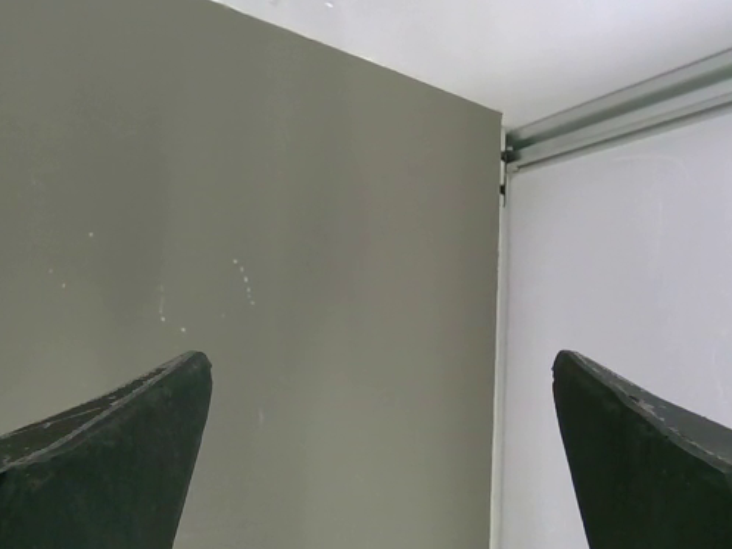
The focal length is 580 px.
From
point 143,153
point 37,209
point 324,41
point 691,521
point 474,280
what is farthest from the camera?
point 474,280

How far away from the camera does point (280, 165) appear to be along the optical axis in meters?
0.359

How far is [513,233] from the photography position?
0.519 m

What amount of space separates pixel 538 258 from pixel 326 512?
0.274 m

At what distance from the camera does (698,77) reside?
370mm

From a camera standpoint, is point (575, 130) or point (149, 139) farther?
point (575, 130)

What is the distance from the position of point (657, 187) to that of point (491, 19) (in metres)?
0.176

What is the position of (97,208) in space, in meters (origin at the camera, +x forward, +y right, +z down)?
(0.302, -0.137, -0.034)

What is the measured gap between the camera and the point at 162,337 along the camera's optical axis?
31.5cm

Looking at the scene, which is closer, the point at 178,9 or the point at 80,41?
the point at 80,41

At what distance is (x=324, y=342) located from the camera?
1.210 feet

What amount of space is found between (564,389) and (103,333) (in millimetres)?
244

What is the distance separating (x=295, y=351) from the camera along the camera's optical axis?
14.05 inches

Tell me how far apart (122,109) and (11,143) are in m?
0.056

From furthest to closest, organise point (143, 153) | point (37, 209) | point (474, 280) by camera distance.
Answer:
point (474, 280), point (143, 153), point (37, 209)

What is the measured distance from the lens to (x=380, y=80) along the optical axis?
1.327 ft

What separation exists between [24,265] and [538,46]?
32.4 centimetres

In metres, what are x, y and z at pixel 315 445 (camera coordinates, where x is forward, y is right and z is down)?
(0.360, -0.031, 0.106)

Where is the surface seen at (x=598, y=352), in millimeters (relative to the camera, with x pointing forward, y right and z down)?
(434, 180, 60)

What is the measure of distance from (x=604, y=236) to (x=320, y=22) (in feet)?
0.861

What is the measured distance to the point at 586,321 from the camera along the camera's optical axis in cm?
44.7

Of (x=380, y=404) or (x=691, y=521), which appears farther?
(x=380, y=404)

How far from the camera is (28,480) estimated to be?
0.252ft
